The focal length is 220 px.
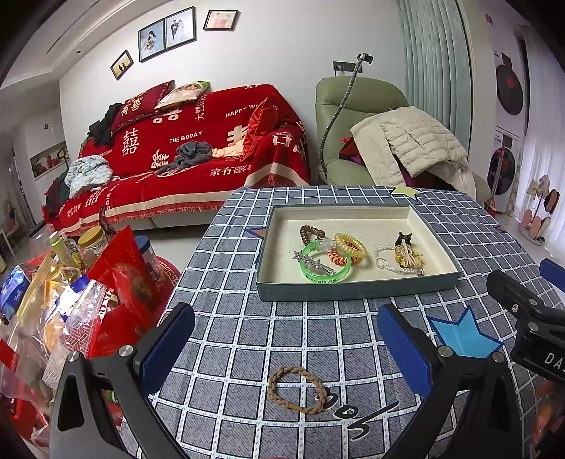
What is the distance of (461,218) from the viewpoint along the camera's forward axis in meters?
0.41

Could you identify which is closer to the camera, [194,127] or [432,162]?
[432,162]

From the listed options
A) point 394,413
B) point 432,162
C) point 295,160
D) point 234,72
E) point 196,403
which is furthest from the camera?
point 234,72

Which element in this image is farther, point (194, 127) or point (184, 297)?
point (194, 127)

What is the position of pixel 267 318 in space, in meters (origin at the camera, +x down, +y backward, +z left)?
(0.094, -0.253, 0.021)

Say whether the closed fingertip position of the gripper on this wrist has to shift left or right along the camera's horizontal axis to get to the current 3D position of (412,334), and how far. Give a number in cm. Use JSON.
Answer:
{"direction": "right", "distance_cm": 5.1}

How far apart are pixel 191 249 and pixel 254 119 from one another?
0.87m

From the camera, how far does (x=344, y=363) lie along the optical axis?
0.20m

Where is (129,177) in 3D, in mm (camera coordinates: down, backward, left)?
(-555, -1478, 1349)

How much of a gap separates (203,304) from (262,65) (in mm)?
1931

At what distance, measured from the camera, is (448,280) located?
0.786 ft

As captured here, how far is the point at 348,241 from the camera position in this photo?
1.088 feet

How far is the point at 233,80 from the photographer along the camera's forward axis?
4.809 ft

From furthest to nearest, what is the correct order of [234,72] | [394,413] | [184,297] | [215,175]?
[234,72] → [215,175] → [184,297] → [394,413]

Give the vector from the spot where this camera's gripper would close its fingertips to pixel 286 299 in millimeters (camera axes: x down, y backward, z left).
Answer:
(38, -138, -2)

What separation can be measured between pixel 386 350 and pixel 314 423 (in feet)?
0.36

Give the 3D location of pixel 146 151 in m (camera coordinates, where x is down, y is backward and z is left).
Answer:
(-0.790, -1.511, 1.212)

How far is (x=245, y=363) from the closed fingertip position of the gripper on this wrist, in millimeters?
128

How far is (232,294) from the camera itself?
0.948ft

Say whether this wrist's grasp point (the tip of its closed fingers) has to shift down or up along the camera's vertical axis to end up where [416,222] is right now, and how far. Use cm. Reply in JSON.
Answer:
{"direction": "up", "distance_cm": 7.3}

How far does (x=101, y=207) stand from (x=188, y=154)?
3.016 feet

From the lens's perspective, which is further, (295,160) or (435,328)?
(295,160)

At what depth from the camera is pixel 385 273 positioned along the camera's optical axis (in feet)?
0.97

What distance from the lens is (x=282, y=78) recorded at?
1.45 m

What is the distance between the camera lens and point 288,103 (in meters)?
1.55

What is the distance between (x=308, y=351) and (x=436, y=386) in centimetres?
18.7

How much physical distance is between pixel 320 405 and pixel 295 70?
2011mm
